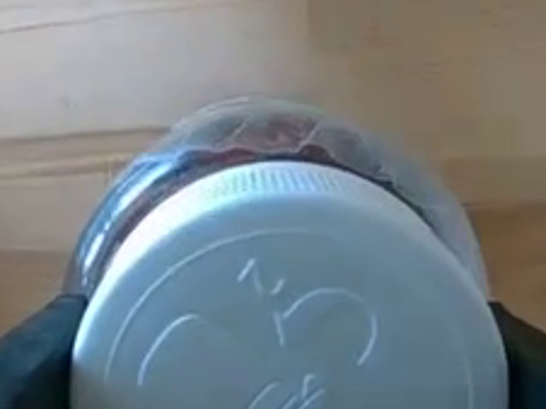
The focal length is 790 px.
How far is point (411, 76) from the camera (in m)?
0.18
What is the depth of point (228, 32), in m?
0.19
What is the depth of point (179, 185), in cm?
10.0
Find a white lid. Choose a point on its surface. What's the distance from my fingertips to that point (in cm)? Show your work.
Where the fingertips would meet: pixel (287, 345), depth ≈ 11.0 cm
White lid: pixel (288, 388), depth ≈ 8.4 cm
Ahead = object depth - fingertip depth = 8.4 - 11.0 = -2.6 cm
Right of the fingertips ≈ -0.2 cm
Down from the fingertips ≈ 0.0 cm
Straight-line distance = √(ahead² + right² + down²) = √((-2.6)² + (-0.2)² + 0.0²) = 2.6 cm
